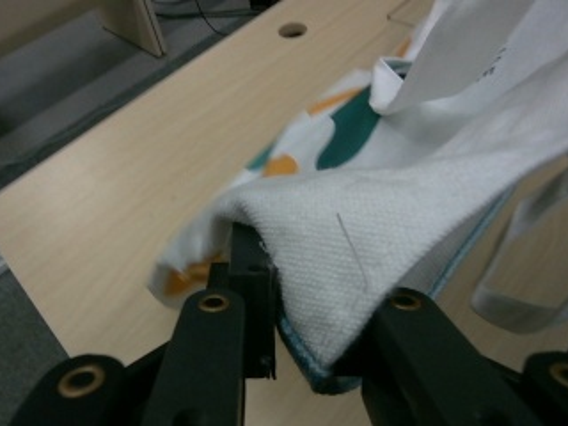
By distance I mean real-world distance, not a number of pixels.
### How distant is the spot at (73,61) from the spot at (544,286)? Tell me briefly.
I get 2112 millimeters.

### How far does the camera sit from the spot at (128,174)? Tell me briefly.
It's roughly 485 millimeters from the lens.

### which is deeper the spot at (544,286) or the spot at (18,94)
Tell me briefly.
Looks like the spot at (18,94).

